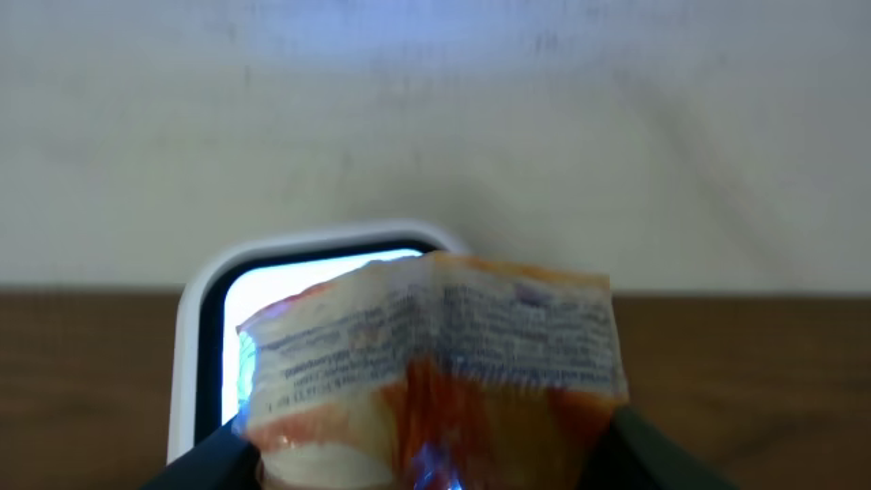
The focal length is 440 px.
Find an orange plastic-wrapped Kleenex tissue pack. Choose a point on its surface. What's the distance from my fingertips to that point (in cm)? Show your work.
Where the fingertips would meet: at (430, 405), depth ≈ 9.5 cm
Orange plastic-wrapped Kleenex tissue pack: at (440, 380), depth ≈ 6.4 cm
Ahead = object depth - fingertip depth = 6.4 - 9.5 = -3.1 cm
Right of the fingertips ≈ 0.1 cm
Down from the fingertips ≈ -1.5 cm
Total distance = √(ahead² + right² + down²) = √((-3.1)² + 0.1² + (-1.5)²) = 3.4 cm
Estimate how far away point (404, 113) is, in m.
0.16
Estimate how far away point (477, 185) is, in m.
0.18
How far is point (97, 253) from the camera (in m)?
0.21
